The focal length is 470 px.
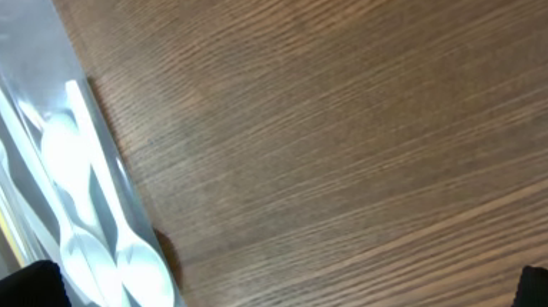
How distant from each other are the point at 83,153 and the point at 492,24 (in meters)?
0.259

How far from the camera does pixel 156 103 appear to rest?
28.9 cm

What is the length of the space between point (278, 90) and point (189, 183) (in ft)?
0.276

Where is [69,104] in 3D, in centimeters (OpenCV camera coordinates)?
(-13.4, -3.2, 30.6)

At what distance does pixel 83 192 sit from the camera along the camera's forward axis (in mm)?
318

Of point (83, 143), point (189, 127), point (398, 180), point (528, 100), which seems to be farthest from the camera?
point (83, 143)

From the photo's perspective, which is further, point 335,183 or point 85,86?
point 85,86

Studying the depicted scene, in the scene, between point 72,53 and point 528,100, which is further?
point 72,53

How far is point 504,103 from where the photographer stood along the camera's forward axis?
0.230 m

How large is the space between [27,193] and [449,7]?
0.989ft

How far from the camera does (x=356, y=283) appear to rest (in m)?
0.279

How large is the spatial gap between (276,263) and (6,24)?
0.237m

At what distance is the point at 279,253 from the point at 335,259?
0.034 meters

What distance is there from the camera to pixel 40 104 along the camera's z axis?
314mm

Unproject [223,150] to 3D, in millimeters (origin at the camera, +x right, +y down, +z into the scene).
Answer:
(-30, -2, 283)

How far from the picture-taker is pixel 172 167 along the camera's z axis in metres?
0.297

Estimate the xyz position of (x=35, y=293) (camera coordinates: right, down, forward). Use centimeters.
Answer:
(-4.3, 2.5, 8.8)

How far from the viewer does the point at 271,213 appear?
0.932 feet

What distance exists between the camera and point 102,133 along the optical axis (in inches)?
12.03

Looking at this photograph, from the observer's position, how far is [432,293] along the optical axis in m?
0.267

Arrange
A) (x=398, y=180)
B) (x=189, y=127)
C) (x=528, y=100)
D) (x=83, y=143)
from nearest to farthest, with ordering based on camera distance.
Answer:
(x=528, y=100), (x=398, y=180), (x=189, y=127), (x=83, y=143)

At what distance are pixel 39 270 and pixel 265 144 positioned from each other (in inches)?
7.48

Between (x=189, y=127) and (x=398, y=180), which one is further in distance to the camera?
(x=189, y=127)
